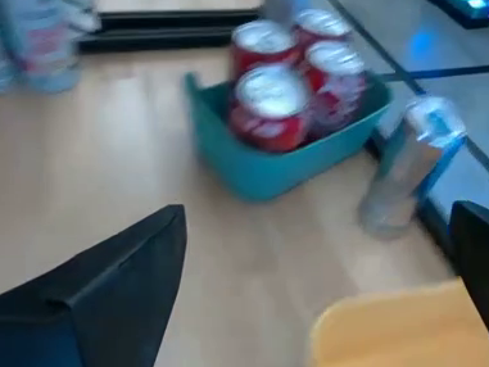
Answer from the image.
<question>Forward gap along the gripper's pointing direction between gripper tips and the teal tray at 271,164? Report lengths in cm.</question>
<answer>23.5 centimeters</answer>
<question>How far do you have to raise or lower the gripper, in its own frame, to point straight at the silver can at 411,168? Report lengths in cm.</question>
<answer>down by 7.6 centimeters</answer>
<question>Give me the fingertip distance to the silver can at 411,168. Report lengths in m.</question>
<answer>0.256 meters</answer>
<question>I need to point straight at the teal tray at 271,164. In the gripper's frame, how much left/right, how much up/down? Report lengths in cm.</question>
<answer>left by 2.0 centimeters; down by 7.7 centimeters</answer>
